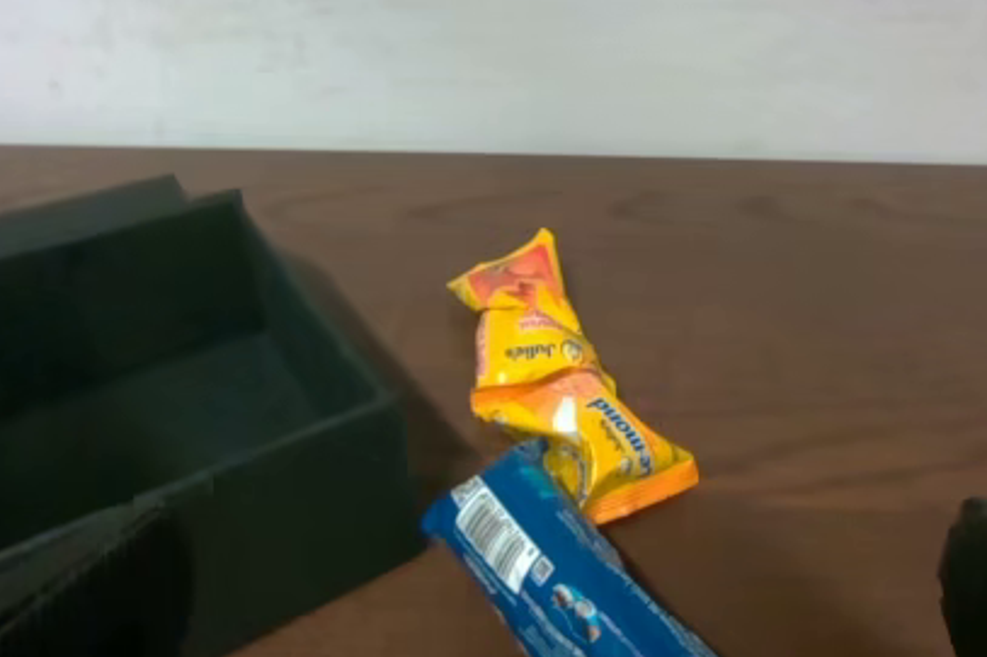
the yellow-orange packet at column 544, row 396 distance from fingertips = 23 cm
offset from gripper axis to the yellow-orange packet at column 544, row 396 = left: 1 cm, down: 11 cm
